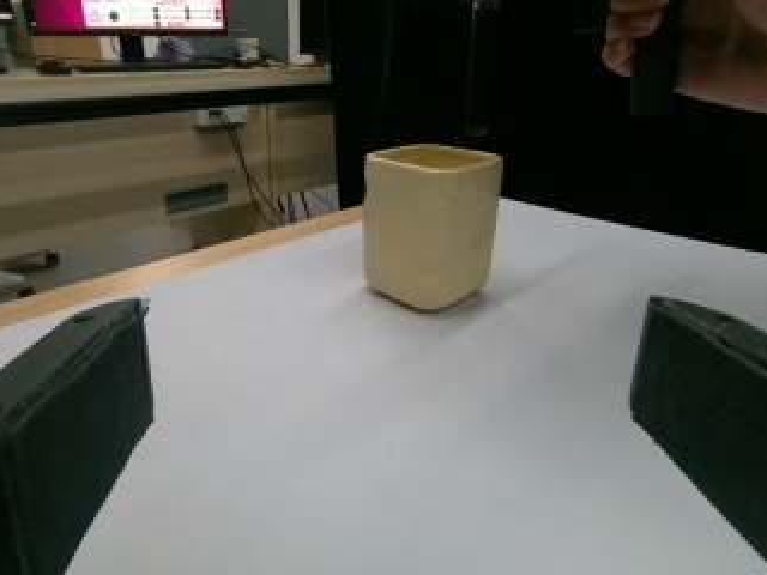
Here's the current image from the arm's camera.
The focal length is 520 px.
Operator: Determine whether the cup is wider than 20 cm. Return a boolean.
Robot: false
